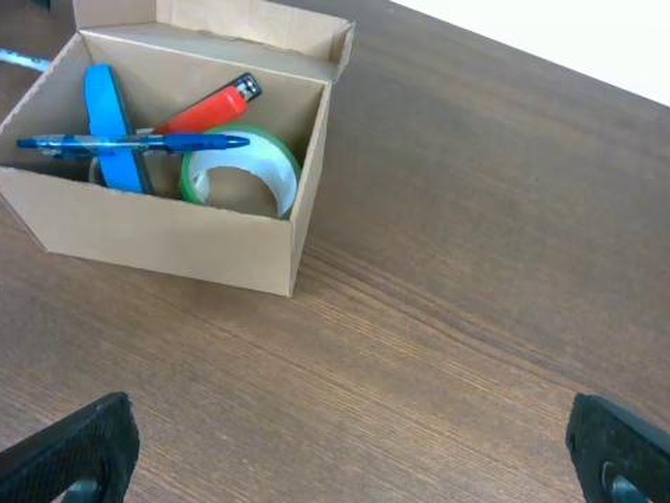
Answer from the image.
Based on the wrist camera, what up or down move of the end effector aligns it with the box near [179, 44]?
up by 71 millimetres

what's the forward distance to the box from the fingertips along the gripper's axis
approximately 319 millimetres

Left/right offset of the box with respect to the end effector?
left by 142 millimetres

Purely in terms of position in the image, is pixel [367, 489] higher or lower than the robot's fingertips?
lower

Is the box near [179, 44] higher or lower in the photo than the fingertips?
higher

